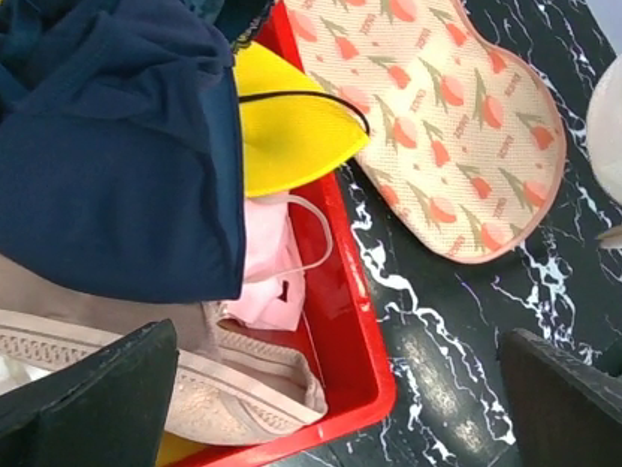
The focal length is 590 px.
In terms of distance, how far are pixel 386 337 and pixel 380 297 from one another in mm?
33

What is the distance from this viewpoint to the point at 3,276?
0.981ft

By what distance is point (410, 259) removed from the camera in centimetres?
49.0

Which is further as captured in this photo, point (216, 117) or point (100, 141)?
point (216, 117)

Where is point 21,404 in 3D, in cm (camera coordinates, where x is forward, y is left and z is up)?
(9.1, 4.5, -2.7)

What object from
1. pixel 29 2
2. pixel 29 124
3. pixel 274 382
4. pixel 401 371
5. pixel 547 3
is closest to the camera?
pixel 29 124

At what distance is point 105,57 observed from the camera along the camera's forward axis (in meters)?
0.224

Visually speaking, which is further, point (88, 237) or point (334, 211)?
point (334, 211)

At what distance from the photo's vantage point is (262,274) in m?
0.391

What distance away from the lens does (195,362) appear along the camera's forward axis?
288mm

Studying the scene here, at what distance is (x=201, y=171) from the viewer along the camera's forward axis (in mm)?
253

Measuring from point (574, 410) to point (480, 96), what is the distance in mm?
455

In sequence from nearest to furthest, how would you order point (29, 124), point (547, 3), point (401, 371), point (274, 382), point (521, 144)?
point (29, 124), point (274, 382), point (401, 371), point (521, 144), point (547, 3)

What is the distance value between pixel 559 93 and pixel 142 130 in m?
0.494

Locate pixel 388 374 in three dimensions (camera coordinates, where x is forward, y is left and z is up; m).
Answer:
(0.374, -0.050, -0.092)

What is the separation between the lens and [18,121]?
0.236 m

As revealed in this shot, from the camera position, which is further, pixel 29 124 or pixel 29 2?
pixel 29 2

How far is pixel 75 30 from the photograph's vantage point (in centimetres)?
25.7

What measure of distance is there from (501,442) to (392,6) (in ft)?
1.263

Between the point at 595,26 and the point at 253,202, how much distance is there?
0.490 m

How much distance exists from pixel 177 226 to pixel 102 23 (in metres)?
0.097

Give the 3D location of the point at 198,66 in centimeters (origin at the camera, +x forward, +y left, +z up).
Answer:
(23.3, 4.4, 6.5)

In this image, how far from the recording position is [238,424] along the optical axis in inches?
12.04
